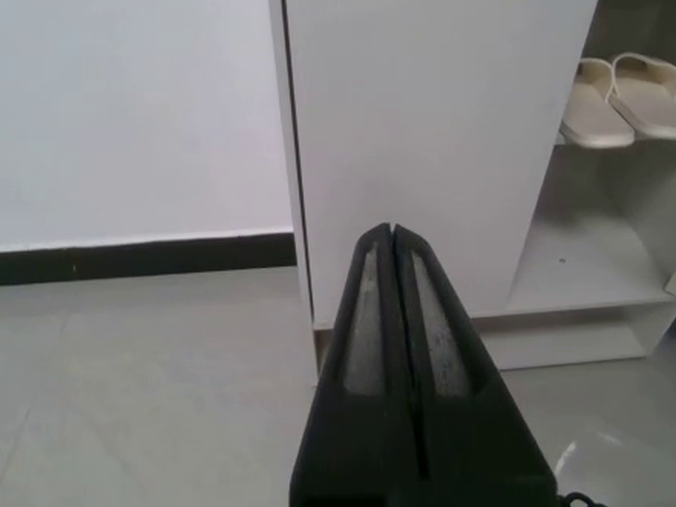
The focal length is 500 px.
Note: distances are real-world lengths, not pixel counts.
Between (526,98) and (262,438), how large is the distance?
48.0 centimetres

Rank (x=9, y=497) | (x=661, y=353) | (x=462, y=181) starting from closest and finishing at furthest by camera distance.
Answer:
(x=462, y=181) → (x=9, y=497) → (x=661, y=353)

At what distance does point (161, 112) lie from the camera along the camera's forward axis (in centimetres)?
63.8

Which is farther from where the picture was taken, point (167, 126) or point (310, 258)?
point (167, 126)

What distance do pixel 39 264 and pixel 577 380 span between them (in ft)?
2.633

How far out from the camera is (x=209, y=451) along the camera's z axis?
600 millimetres

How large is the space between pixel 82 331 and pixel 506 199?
2.007ft

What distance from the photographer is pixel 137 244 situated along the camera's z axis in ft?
2.481

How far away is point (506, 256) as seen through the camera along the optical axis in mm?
521

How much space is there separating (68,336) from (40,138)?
278mm

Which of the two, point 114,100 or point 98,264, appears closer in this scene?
point 114,100

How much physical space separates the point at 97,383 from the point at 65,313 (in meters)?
0.144

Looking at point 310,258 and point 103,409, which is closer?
point 310,258

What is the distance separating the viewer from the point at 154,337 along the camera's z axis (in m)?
0.715

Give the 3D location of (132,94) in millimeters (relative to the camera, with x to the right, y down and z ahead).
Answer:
(-255, -197, 622)

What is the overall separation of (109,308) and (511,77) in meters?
0.642

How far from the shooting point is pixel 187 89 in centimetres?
62.3

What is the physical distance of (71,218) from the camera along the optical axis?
726mm

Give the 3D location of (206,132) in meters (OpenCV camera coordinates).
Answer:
(-0.174, -0.159, 0.661)

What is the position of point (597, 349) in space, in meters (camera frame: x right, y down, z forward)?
(0.368, 0.137, 0.691)

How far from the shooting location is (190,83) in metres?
0.619

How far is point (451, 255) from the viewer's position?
510 mm

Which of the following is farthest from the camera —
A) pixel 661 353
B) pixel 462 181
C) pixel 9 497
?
pixel 661 353
